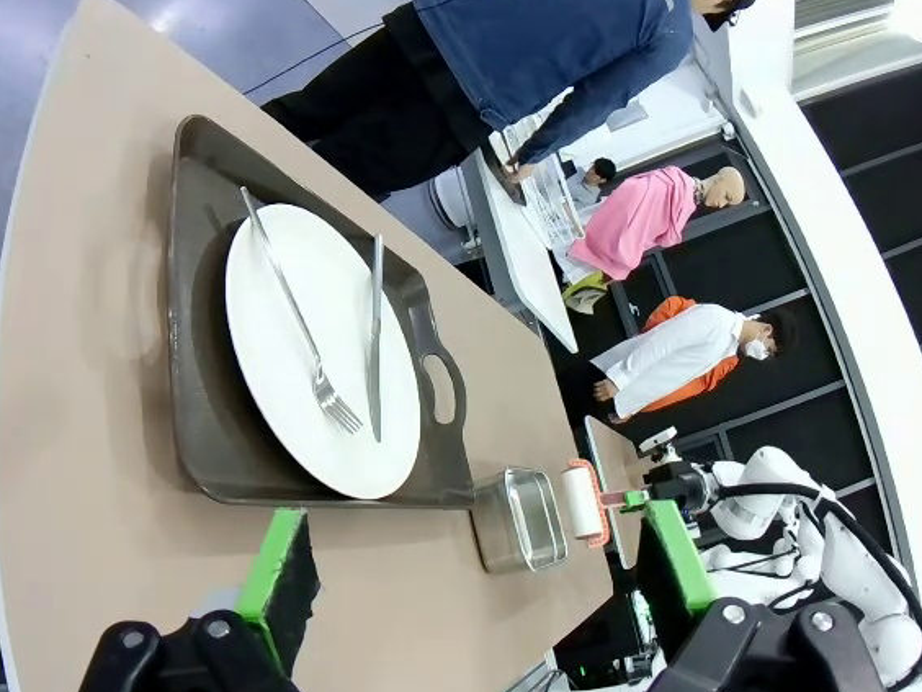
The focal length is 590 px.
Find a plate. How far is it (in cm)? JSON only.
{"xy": [329, 277], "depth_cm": 51.5}
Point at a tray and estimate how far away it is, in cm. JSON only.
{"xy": [231, 453], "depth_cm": 35.0}
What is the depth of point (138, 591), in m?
0.25
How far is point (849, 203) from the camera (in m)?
3.68
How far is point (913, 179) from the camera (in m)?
3.44
